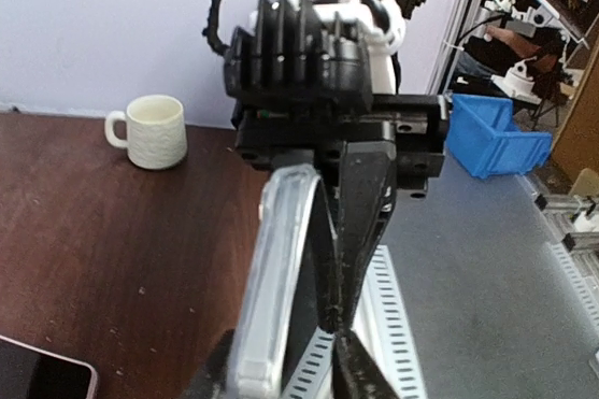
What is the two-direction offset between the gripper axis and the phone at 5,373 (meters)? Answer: Left 0.283 m, down 0.208 m.
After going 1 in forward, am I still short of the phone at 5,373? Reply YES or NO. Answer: YES.
